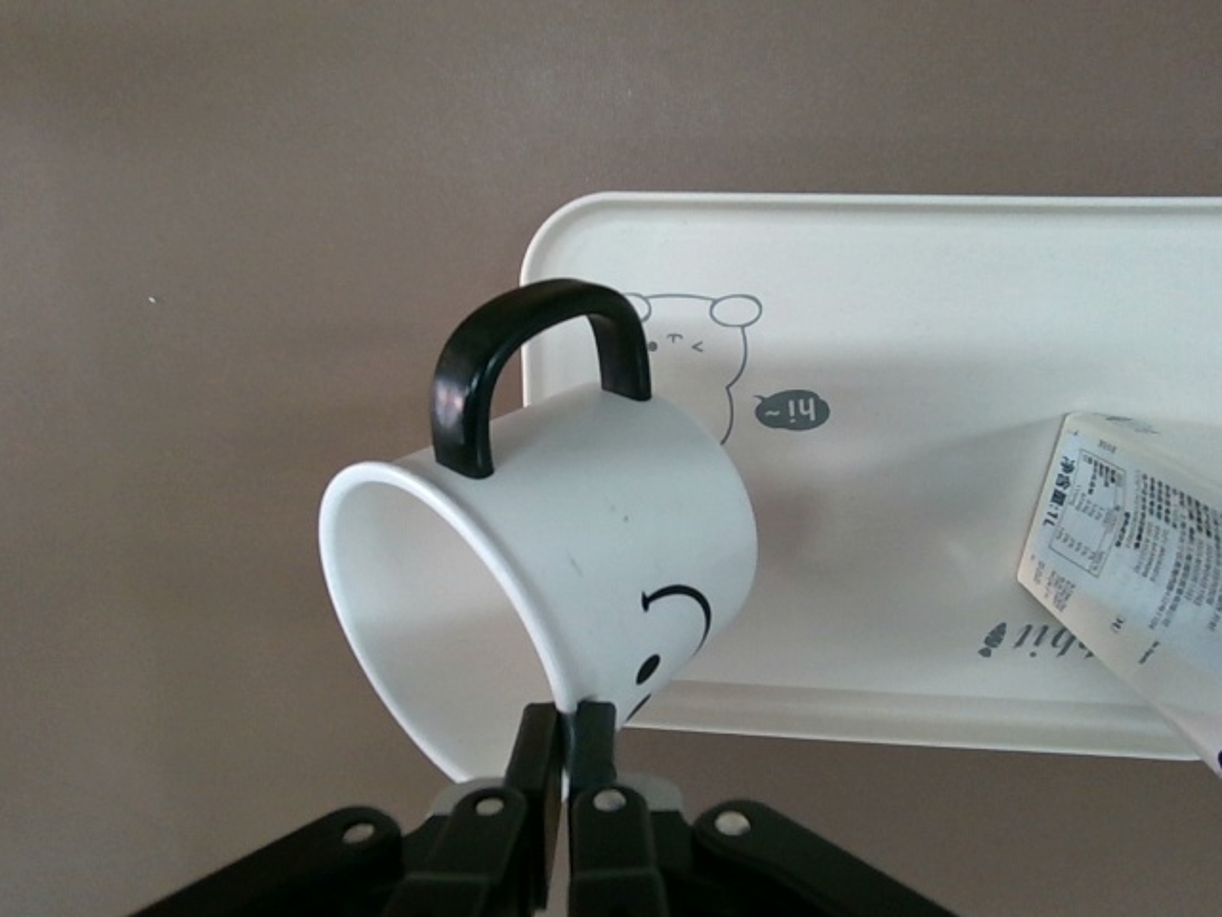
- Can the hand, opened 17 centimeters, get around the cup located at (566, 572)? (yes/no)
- yes
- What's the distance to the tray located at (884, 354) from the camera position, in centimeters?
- approx. 27.5 centimeters
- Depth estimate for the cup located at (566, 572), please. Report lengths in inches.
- approx. 5.6 inches
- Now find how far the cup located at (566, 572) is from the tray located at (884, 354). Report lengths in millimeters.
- approx. 183 millimeters
